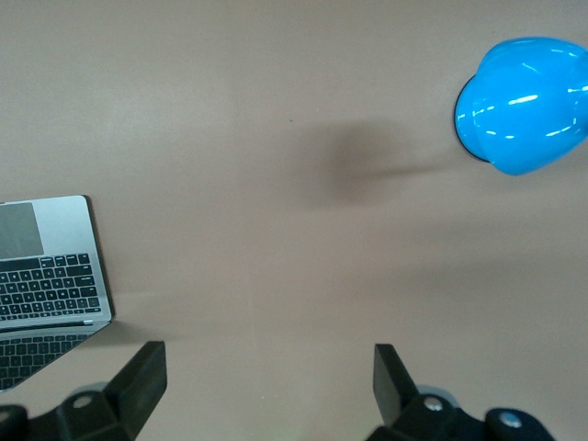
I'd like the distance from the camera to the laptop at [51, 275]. 56.8 cm.
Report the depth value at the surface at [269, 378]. 60.7 cm.
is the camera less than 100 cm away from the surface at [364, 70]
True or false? True.
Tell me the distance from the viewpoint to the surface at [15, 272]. 56.8 cm.
